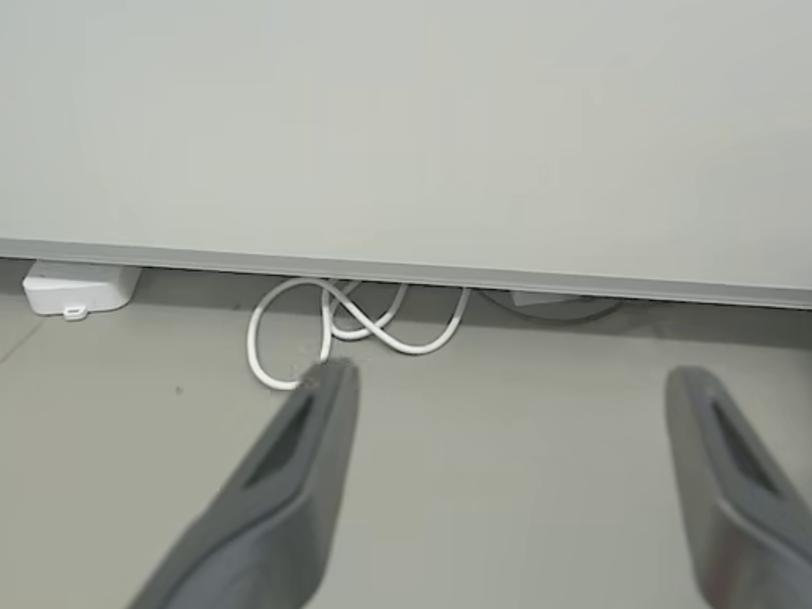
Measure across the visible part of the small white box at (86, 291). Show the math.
Physical size ≈ 9.9 cm
Opposite edges: (23, 288), (131, 294)
Size in pixels = √((131 − 23)² + (294 − 288)²) = 108 px
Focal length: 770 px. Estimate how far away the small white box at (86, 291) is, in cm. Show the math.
Distance = focal length × physical size ÷ size in pixels = 770 × 9.9 ÷ 108 = 70.6 cm
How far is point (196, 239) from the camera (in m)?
0.681
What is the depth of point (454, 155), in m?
0.601
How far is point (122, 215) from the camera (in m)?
0.674
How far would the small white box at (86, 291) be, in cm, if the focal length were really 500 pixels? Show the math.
Distance = focal length × physical size ÷ size in pixels = 500 × 9.9 ÷ 108 = 45.8 cm
